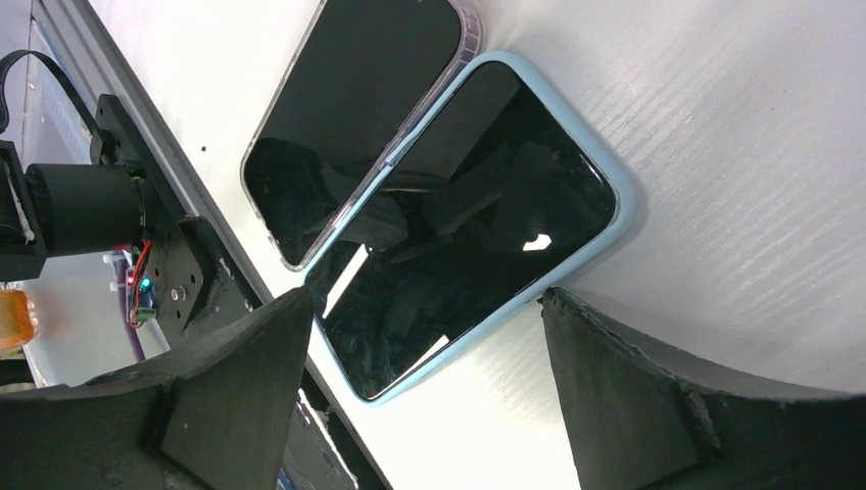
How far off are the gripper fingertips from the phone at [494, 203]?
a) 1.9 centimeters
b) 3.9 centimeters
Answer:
b) 3.9 centimeters
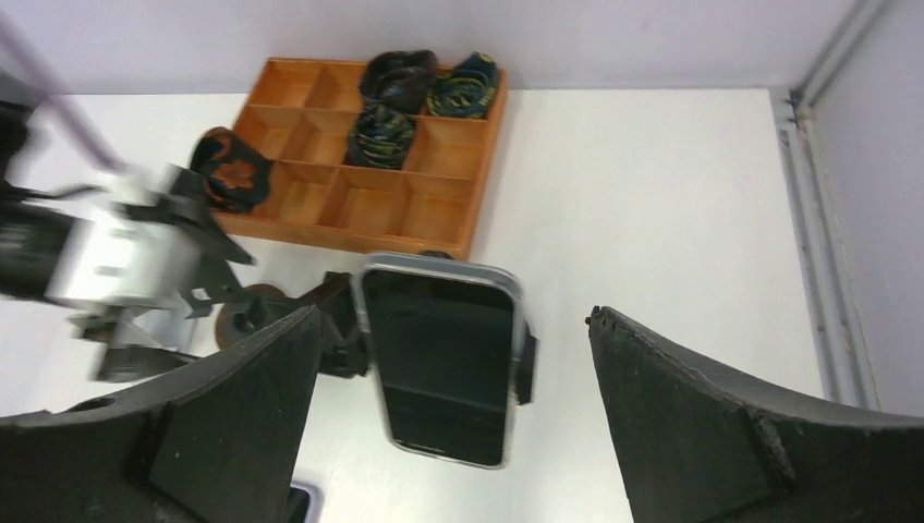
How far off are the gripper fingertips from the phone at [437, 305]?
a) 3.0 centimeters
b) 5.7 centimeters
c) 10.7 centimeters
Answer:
b) 5.7 centimeters
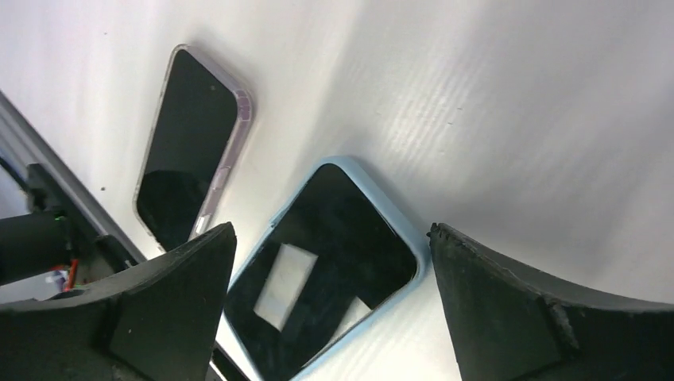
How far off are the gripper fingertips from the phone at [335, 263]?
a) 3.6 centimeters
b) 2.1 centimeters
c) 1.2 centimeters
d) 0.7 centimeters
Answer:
a) 3.6 centimeters
